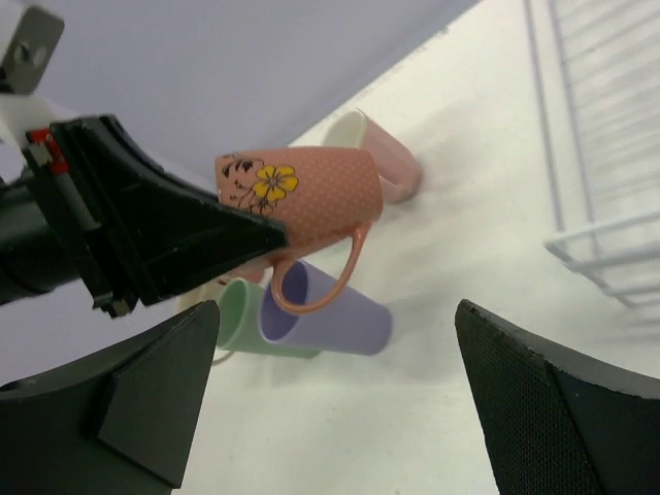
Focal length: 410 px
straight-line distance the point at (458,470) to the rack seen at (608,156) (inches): 11.5
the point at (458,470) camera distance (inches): 13.3
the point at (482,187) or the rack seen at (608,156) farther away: point at (482,187)
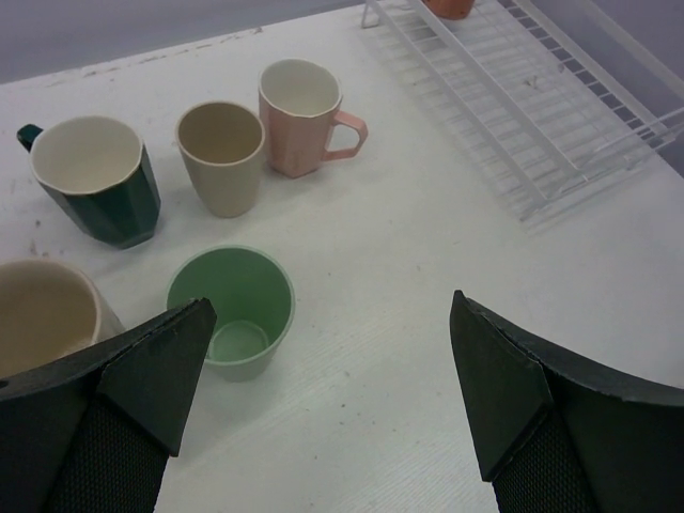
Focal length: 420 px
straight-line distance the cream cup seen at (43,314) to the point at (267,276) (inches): 6.4
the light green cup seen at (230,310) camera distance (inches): 14.7
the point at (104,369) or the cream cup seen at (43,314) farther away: cream cup seen at (43,314)
